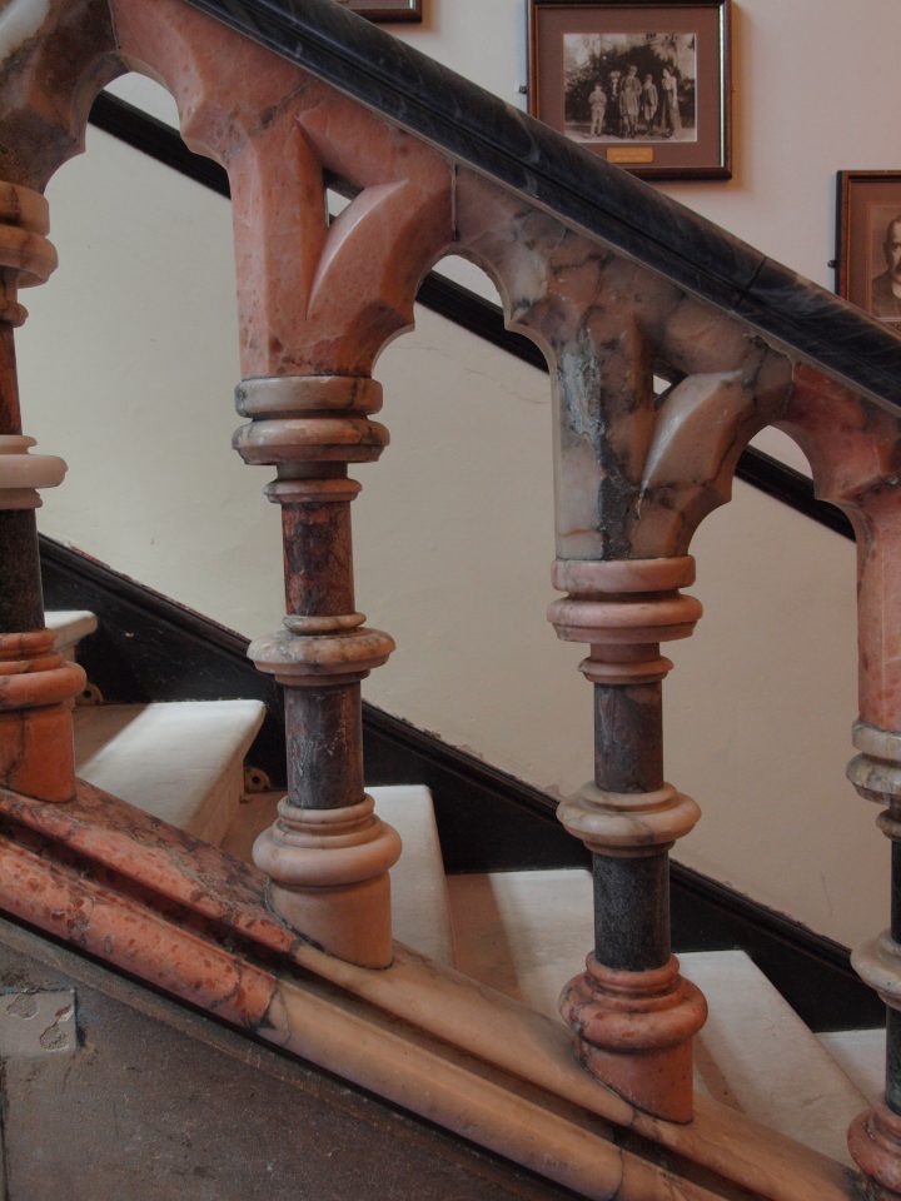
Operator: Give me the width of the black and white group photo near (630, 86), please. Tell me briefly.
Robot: About 0.25 m.
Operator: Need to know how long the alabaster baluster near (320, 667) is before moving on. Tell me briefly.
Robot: Probably 0.61 m.
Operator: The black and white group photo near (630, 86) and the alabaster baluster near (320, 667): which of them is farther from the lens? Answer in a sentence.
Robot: I'd go with the black and white group photo.
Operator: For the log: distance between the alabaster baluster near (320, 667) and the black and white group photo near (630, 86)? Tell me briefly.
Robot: Straight line: 1.77 m.
